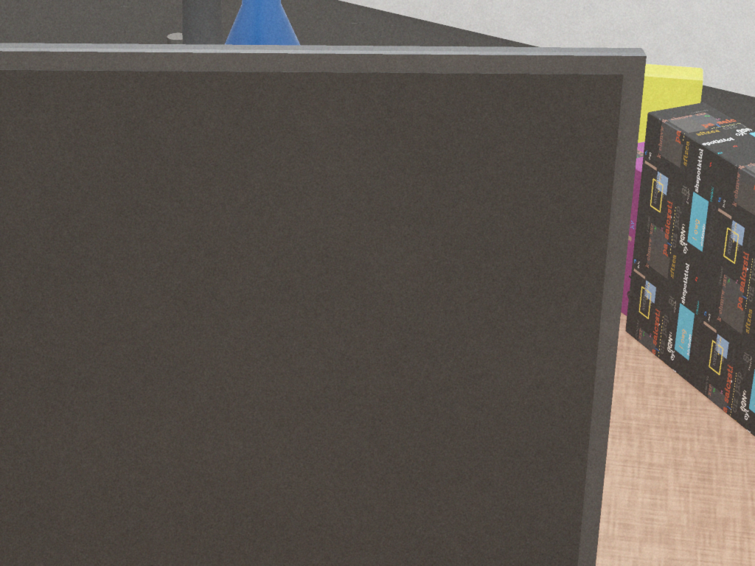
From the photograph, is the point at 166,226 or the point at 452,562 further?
the point at 452,562

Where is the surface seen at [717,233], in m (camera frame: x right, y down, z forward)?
(0.250, -0.036, 1.161)

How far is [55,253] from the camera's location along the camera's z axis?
689 mm

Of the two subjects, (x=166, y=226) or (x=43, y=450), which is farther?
(x=43, y=450)

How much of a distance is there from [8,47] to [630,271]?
75.8cm

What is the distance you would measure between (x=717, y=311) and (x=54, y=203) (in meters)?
0.640

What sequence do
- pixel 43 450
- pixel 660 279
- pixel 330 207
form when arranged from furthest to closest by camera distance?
pixel 660 279, pixel 43 450, pixel 330 207

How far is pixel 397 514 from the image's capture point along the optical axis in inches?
29.84

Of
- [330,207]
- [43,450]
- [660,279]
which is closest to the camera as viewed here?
[330,207]

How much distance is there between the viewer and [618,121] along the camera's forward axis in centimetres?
66.5

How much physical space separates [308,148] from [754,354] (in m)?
0.578

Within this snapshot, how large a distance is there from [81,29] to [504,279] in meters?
4.281

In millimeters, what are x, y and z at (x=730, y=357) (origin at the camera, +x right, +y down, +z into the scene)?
(263, 56, 1175)

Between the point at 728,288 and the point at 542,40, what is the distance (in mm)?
3632

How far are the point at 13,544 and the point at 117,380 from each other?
10.8 cm

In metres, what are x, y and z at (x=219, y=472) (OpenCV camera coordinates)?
(-0.075, 0.089, 0.744)

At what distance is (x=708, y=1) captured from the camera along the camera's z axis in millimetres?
4354

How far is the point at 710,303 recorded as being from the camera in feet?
3.888

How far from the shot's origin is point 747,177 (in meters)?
1.114

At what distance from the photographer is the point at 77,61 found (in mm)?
648

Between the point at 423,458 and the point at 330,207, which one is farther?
the point at 423,458

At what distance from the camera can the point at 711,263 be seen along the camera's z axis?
117.4 cm

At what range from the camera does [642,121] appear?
2843 millimetres
